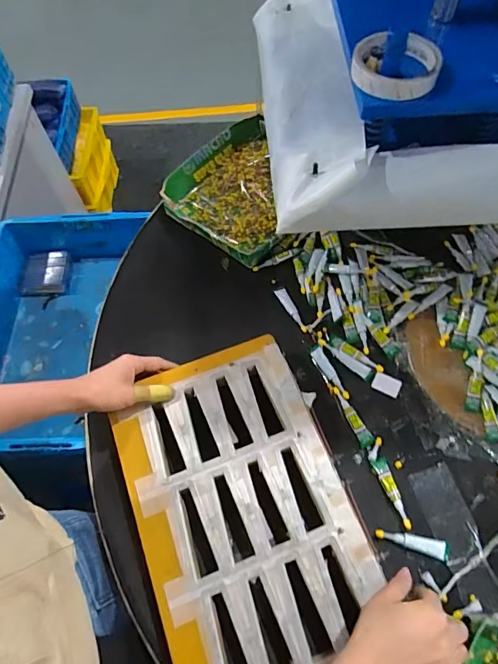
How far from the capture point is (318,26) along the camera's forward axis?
650mm

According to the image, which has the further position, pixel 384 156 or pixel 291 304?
pixel 291 304

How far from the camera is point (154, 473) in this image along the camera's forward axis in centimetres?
50.1

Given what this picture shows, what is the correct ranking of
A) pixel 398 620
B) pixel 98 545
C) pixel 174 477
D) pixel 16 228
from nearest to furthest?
pixel 398 620
pixel 174 477
pixel 98 545
pixel 16 228

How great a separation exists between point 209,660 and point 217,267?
51.1 centimetres

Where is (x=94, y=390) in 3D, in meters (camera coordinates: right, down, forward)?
(-0.175, 0.067, 0.495)

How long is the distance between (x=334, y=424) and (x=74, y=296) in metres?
0.72

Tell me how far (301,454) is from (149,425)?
18.6 cm

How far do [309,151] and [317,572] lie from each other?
1.552 feet

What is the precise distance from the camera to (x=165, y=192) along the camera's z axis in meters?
0.71

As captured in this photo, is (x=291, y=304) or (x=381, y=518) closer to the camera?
(x=381, y=518)

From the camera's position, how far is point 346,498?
48.1 cm

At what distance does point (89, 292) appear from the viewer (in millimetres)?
1023

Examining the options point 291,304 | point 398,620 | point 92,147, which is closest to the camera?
point 398,620

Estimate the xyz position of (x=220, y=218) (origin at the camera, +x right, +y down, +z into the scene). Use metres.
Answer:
(-0.048, -0.189, 0.738)

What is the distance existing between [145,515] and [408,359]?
39.7 cm

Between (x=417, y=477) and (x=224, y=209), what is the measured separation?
1.676 ft

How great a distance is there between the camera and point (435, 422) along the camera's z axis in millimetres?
561

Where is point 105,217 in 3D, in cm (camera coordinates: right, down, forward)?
(-31.5, -24.9, 97.3)

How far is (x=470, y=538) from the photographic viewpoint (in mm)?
493

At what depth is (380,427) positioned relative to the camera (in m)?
0.56

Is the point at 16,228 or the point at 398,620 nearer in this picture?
the point at 398,620

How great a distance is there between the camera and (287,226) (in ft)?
1.68
